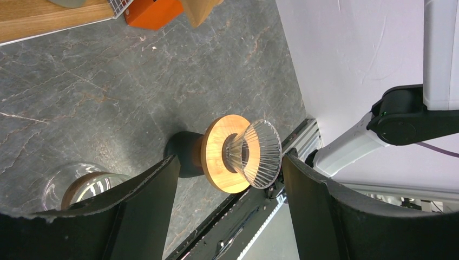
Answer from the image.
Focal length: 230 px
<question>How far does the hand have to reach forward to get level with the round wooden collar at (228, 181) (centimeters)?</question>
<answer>8.1 centimeters</answer>
